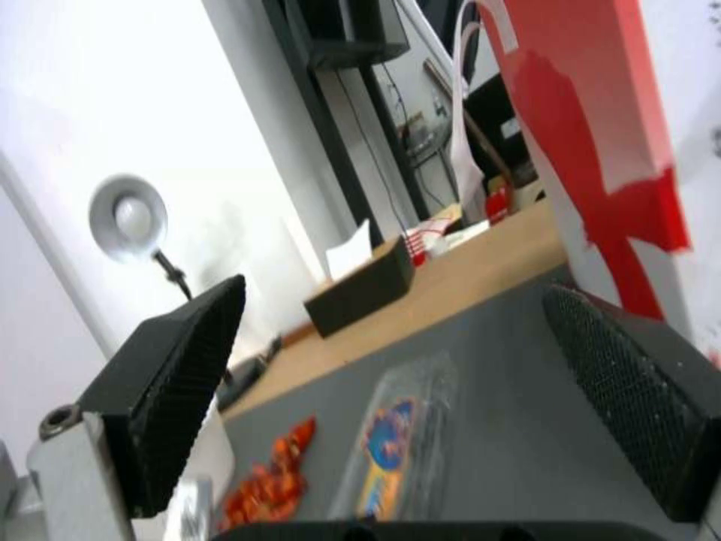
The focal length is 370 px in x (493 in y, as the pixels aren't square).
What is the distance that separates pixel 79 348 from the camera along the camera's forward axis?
117.6cm

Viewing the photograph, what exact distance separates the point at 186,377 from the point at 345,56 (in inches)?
40.43

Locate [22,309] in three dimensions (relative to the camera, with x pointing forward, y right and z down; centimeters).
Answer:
(108.1, -100.6, 7.8)

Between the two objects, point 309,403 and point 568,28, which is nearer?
point 568,28

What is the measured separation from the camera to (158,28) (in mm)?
857

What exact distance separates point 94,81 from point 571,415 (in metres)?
1.194

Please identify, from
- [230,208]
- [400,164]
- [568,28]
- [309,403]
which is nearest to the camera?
[568,28]

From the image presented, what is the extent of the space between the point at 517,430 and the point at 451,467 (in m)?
0.066

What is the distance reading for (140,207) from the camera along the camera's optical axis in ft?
2.247

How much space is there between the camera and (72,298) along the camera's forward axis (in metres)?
1.242

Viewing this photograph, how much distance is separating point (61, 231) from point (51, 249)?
3.55 inches

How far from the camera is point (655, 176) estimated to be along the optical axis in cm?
16.1

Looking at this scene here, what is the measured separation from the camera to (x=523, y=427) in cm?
32.9

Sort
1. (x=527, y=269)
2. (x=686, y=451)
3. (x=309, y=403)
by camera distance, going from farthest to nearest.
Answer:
1. (x=309, y=403)
2. (x=527, y=269)
3. (x=686, y=451)

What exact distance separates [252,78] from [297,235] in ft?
1.009

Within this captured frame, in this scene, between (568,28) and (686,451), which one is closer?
(686,451)

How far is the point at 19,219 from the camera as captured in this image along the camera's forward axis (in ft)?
3.724

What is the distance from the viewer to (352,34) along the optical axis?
101.3 cm

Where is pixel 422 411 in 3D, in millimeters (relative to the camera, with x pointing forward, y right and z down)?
(415, 72, 117)

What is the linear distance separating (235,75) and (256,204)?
8.95 inches

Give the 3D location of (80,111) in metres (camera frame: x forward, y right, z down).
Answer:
(0.998, -0.771, -0.339)

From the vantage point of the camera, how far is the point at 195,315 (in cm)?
9.4
